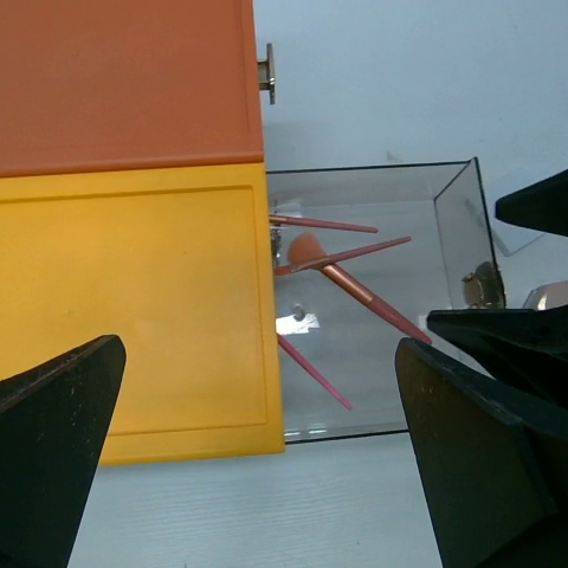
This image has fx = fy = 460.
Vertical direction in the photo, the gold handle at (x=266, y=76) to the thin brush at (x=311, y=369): down.
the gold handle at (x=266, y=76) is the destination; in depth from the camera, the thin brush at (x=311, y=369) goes closer
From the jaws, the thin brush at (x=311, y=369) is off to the right as seen in the photo.
